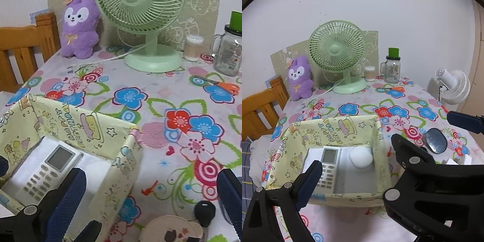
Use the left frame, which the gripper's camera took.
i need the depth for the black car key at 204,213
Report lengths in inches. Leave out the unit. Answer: 8.8
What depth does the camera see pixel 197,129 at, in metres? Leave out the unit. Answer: 0.340
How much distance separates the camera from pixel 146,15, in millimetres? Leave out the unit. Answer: 365
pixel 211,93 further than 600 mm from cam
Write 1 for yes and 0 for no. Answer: 0
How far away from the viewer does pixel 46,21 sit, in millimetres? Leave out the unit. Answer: 579
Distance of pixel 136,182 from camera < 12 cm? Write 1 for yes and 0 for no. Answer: 0
